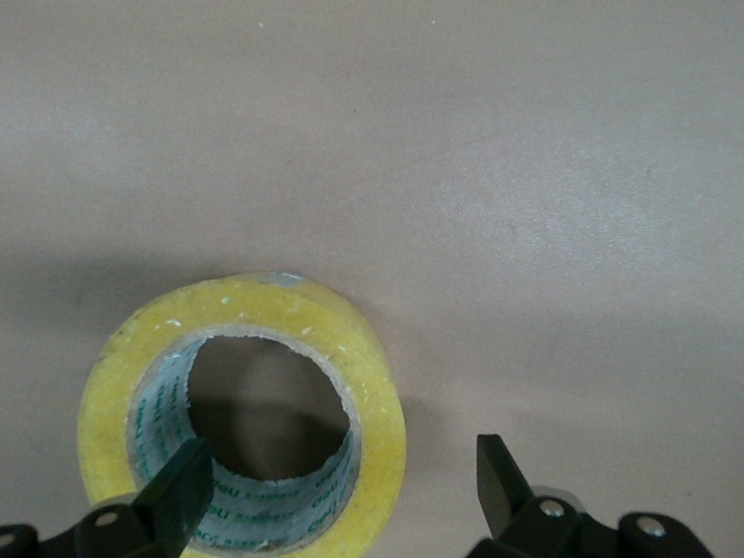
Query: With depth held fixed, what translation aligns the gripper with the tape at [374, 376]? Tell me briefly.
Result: Just 0.4 inches right and 1.2 inches up.
